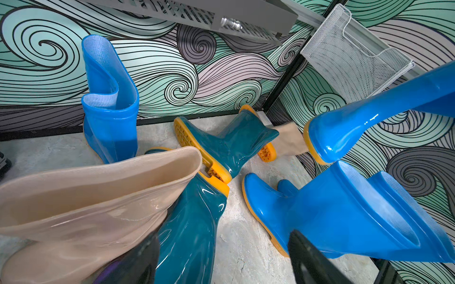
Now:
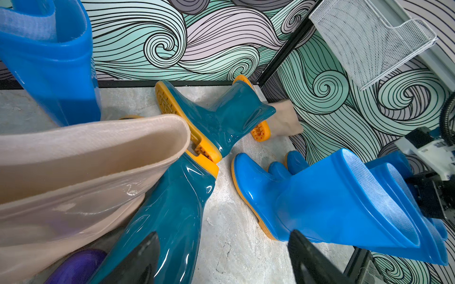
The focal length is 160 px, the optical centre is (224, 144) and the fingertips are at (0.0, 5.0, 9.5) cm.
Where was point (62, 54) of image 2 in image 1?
[120, 115]
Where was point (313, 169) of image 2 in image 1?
[316, 182]
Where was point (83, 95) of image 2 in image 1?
[129, 137]
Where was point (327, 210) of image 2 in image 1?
[331, 219]
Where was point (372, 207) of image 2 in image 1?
[373, 211]
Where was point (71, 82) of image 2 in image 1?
[123, 130]
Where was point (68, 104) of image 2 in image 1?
[119, 143]
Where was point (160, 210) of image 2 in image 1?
[179, 225]
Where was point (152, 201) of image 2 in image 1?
[172, 217]
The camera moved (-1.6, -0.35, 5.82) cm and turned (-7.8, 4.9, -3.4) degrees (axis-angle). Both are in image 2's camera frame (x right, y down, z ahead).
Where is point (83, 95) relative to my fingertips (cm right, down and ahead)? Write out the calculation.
Same point in image 1: (129, 137)
Lens distortion: small
Corrected for the turn = (129, 137) rotated by (7.8, -4.9, 3.4) degrees = (109, 107)
Parallax in x = 109 - 83 = 26 px
Pixels from centre = 109 - 224 = -115 px
Depth = (focal length × move right - pixels from centre × move ahead) / parallax = (160 × (-1.6) - (-115) × 5.82) / 26 = (-256 - (-669.3)) / 26 = 413.3 / 26 = 15.9 cm
Right of the camera ≈ -14.1 cm
Down from the camera ≈ -4.6 cm
Offset = (right, down, depth) - fingertips = (-14.1, -4.6, 15.9) - (0.0, 5.0, 9.5) = (-14.1, -9.6, 6.4) cm
Between the fingers? no
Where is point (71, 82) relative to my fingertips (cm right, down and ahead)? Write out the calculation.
Same point in image 1: (123, 130)
Lens distortion: small
Corrected for the turn = (123, 130) rotated by (7.8, -4.9, 3.4) degrees = (102, 99)
Parallax in x = 102 - 71 = 31 px
Pixels from centre = 102 - 224 = -122 px
Depth = (focal length × move right - pixels from centre × move ahead) / parallax = (160 × (-1.6) - (-122) × 5.82) / 31 = (-256 - (-710.04)) / 31 = 454.04 / 31 = 14.6 cm
Right of the camera ≈ -14.0 cm
Down from the camera ≈ -5.4 cm
Offset = (right, down, depth) - fingertips = (-14.0, -5.4, 14.6) - (0.0, 5.0, 9.5) = (-14.0, -10.4, 5.1) cm
Between the fingers? no
